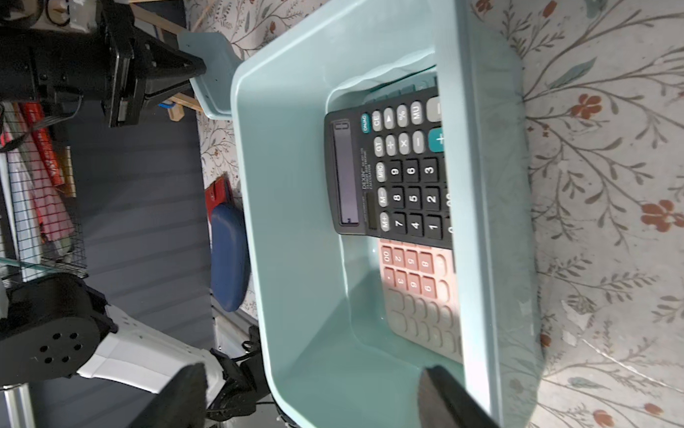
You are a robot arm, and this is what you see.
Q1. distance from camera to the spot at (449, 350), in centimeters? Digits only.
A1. 31.7

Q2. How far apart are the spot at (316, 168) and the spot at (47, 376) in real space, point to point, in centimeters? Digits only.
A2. 31.8

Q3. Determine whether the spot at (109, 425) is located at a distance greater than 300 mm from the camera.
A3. yes

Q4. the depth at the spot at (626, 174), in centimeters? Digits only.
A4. 23.0

